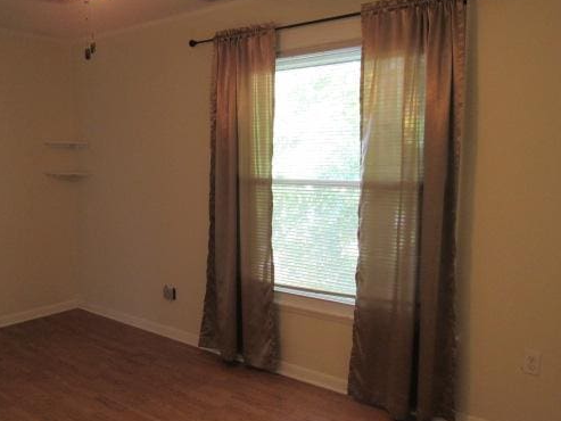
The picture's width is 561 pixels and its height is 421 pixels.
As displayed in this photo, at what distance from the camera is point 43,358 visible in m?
3.49

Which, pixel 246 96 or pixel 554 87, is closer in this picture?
pixel 554 87

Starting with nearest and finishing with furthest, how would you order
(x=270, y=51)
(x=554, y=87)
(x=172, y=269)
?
(x=554, y=87)
(x=270, y=51)
(x=172, y=269)

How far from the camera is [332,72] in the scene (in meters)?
3.09

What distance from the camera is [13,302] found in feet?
13.9

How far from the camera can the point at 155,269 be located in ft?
13.4

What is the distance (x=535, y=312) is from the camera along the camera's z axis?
97.7 inches

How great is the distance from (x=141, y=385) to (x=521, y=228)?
7.90 feet

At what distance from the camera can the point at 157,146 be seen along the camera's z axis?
13.0 ft

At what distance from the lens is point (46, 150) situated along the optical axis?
4.41 meters

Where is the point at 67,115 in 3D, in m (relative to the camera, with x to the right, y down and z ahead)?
(-1.99, -0.89, 4.55)

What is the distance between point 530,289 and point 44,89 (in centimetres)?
410

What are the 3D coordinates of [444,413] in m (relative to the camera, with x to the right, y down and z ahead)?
(0.87, 1.08, 2.66)

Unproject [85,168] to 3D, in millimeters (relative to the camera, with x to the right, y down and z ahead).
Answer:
(-1817, -388, 4543)

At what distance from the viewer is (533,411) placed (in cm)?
250

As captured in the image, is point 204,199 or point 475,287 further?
point 204,199

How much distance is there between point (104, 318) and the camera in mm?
4444

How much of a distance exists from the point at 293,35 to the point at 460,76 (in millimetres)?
1109

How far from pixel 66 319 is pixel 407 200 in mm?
3307

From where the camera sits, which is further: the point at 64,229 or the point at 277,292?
the point at 64,229

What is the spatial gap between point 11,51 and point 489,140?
3.78 meters

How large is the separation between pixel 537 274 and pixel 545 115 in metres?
0.76

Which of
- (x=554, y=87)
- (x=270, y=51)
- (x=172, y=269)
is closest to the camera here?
(x=554, y=87)
